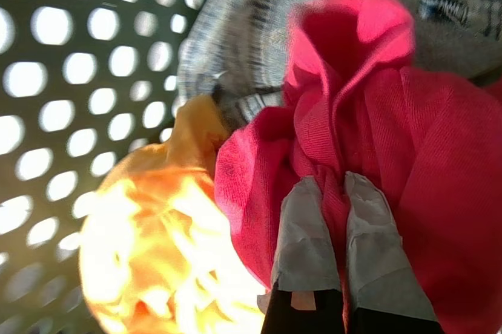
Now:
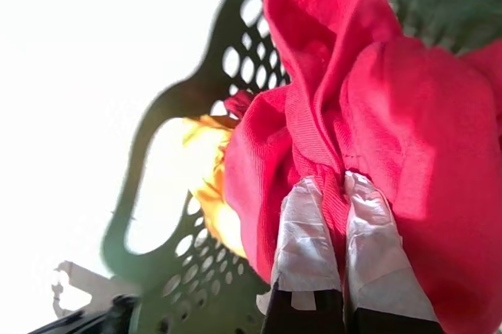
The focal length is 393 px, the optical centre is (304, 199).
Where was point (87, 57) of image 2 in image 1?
out of view
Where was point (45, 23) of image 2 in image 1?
out of view
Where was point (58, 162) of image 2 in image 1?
out of view
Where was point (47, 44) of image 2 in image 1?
out of view
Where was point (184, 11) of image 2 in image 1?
out of view
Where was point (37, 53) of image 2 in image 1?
out of view
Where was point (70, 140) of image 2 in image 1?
out of view
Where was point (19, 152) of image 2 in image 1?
out of view
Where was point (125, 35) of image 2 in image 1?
out of view
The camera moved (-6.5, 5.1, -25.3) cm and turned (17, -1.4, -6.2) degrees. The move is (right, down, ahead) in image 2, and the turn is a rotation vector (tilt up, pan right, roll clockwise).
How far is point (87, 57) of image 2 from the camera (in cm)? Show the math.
Same point in image 1: out of view, so can't triangulate
Estimated depth ≈ 61.6 cm
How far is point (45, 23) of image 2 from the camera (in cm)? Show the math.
Same point in image 1: out of view, so can't triangulate
Estimated depth ≈ 62.2 cm
